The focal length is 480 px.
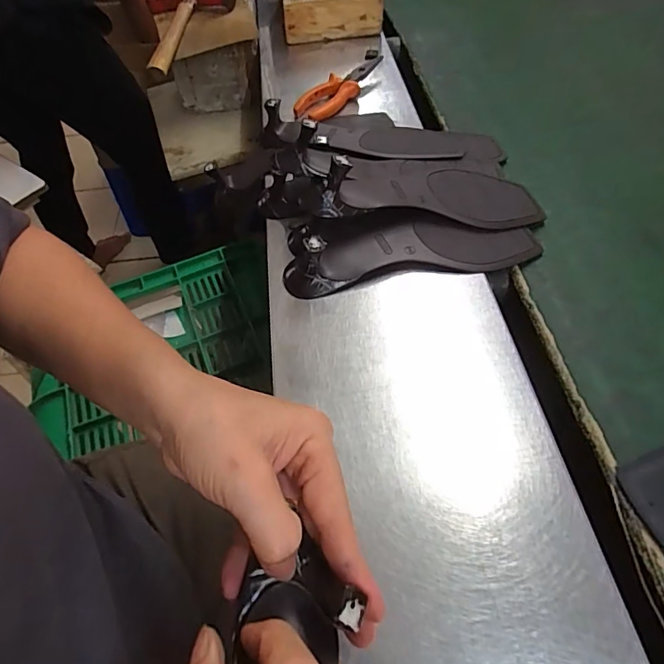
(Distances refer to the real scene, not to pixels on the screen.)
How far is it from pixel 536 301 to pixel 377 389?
17.7 cm

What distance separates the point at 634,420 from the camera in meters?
0.391

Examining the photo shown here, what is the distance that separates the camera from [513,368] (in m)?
0.395

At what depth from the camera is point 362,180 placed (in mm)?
468

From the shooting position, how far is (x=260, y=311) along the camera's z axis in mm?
699

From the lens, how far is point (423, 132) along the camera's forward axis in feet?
1.836

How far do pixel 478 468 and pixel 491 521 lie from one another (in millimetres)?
33

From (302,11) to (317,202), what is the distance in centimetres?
44.1

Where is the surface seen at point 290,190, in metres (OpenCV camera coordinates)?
(-0.046, -0.151, 0.493)

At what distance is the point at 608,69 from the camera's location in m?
0.639

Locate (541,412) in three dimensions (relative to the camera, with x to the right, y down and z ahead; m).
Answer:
(0.153, 0.057, 0.381)

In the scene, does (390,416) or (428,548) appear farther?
(390,416)

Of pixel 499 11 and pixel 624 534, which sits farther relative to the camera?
pixel 499 11

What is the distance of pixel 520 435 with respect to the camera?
366 mm

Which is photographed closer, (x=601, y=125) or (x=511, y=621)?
(x=511, y=621)

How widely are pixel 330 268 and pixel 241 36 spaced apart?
49.9 centimetres

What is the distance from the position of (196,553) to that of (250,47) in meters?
0.719

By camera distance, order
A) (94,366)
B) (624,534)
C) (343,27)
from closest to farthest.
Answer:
(94,366) → (624,534) → (343,27)

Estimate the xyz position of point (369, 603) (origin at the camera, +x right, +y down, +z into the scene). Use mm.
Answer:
(15, 119, 232)

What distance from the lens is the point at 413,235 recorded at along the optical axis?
45.5cm

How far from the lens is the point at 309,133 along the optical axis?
0.453 m

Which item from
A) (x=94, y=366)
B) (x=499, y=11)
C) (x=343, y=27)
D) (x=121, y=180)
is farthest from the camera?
(x=121, y=180)

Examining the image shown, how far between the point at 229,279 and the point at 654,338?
20.92 inches
